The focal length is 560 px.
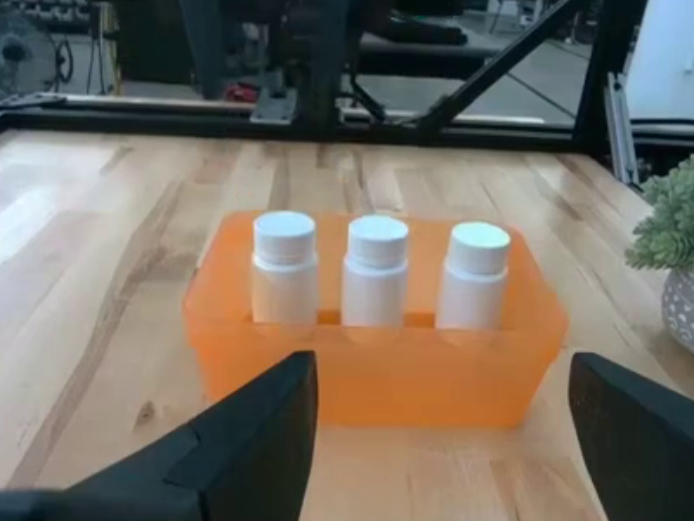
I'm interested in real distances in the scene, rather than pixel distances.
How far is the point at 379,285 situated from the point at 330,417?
7.5 centimetres

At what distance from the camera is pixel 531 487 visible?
26.0 cm

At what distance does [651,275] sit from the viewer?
45.6 centimetres

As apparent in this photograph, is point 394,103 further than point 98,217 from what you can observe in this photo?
Yes

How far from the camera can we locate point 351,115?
2.439ft

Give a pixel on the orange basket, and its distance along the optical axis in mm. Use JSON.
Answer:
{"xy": [354, 374], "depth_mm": 273}

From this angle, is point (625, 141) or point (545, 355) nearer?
point (545, 355)

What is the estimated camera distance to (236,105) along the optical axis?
0.764 metres

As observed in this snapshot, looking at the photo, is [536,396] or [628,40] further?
[628,40]

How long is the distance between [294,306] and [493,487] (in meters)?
0.140

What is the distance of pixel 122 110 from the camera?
0.722 meters

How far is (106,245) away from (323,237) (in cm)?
20.1

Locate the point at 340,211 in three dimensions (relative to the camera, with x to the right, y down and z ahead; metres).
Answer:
(-0.004, -0.047, 0.541)

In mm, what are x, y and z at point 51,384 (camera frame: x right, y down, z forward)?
(-165, 70, 327)

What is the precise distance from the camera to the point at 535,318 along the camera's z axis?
0.296 m

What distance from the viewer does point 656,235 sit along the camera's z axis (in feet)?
1.118

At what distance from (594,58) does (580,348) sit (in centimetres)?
47.6

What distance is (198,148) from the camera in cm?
66.0
